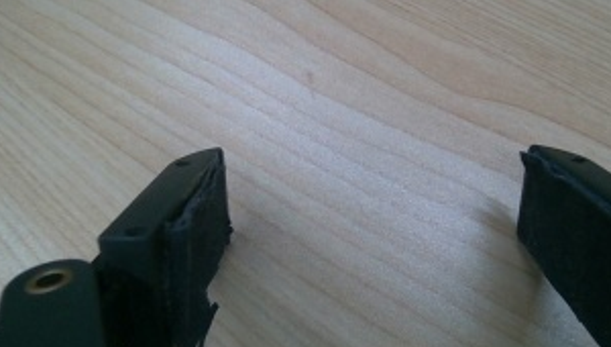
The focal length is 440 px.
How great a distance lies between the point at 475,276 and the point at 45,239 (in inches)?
3.99

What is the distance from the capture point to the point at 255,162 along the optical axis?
0.380ft

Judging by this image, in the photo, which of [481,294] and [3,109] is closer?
[481,294]

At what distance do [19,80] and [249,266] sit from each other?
9.0 centimetres

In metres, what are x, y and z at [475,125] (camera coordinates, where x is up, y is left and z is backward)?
(0.013, -0.046, -0.116)

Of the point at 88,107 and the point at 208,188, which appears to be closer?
the point at 208,188

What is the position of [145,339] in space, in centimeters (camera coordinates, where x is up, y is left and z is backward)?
(-2.5, 2.4, -7.0)

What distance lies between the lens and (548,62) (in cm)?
12.4

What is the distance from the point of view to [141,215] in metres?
0.070

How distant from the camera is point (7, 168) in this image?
0.120 meters

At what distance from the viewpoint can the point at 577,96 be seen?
4.64 inches

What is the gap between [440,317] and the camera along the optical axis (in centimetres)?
9.6

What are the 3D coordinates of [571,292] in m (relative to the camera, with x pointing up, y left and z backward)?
(-0.021, -0.046, -0.075)

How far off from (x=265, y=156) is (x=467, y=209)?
0.053 m

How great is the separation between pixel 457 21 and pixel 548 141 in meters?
0.047

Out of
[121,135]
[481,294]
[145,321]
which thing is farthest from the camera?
[121,135]

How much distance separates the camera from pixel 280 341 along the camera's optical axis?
9.7 cm

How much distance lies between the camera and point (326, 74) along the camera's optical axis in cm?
12.7

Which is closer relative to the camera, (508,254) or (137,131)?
(508,254)

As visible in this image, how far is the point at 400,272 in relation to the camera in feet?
0.331

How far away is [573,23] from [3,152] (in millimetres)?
169

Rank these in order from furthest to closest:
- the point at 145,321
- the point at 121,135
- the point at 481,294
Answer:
the point at 121,135 → the point at 481,294 → the point at 145,321

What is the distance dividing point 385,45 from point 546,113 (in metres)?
0.050
